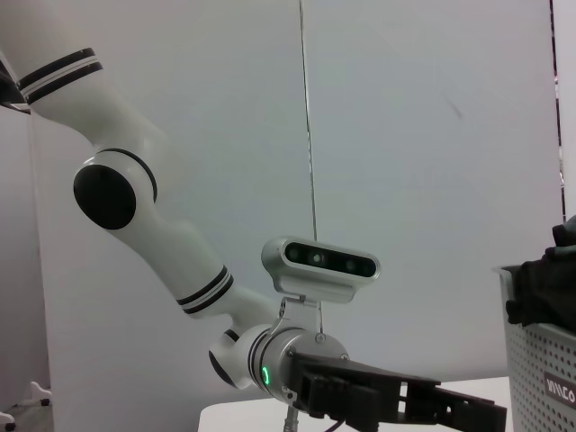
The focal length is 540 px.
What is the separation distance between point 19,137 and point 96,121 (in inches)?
97.89

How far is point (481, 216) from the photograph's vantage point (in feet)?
2.767

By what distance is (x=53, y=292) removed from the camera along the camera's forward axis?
0.790 meters

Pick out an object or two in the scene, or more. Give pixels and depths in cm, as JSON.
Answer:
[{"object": "box", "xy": [540, 360], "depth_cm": 50.5}, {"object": "dark cloth", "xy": [540, 279], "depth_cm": 48.8}]

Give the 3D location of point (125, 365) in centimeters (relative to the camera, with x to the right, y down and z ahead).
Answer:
(-24.6, 21.7, 80.3)

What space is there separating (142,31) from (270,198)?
11.71 inches

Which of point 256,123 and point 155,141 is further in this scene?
point 256,123

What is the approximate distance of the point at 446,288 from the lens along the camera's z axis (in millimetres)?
838

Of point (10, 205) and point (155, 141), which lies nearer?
point (155, 141)

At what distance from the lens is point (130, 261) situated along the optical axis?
2.627 feet

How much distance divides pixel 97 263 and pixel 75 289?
4.9 centimetres

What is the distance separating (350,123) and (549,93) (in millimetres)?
319

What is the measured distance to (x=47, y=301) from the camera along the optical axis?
791 millimetres

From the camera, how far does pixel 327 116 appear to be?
0.812 metres

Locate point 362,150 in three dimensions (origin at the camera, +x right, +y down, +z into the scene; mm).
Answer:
(103, -101, 819)

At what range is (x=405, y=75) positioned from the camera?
0.826m

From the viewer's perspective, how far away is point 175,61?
78.3 centimetres
